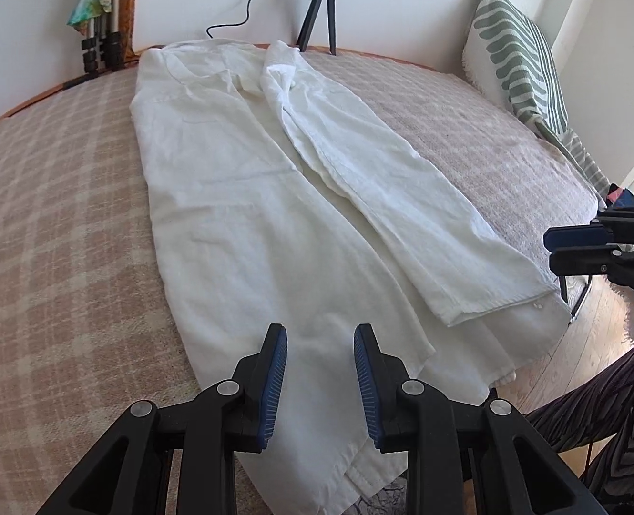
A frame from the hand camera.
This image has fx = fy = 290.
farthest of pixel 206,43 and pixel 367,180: pixel 206,43
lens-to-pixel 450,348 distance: 13.7 cm
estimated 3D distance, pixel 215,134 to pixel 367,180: 12.2 cm
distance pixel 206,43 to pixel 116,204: 41.2 cm
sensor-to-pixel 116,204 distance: 17.0 cm
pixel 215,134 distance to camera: 20.4 cm
